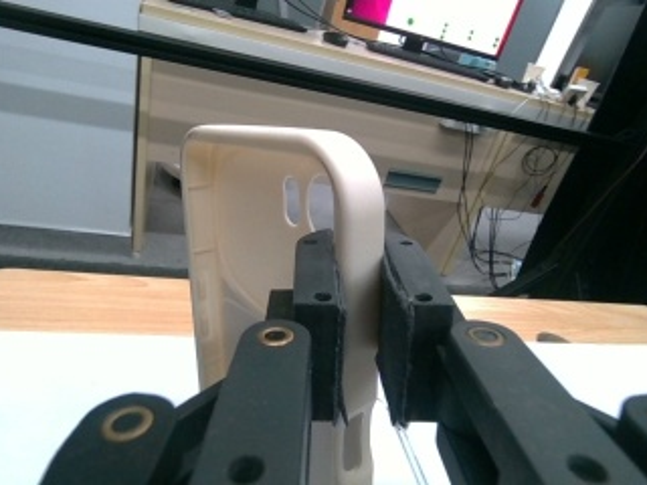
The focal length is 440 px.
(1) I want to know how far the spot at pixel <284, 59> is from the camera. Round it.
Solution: 4 ft.
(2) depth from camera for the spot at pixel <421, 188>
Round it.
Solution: 5 ft.
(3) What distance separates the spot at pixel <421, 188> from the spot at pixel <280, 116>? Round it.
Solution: 2 ft.
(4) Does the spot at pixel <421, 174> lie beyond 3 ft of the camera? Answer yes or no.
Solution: Yes.
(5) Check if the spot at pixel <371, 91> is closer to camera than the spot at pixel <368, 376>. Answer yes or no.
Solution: No.
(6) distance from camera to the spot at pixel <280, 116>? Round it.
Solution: 4 ft.
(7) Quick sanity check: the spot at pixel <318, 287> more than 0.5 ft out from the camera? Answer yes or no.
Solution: No.
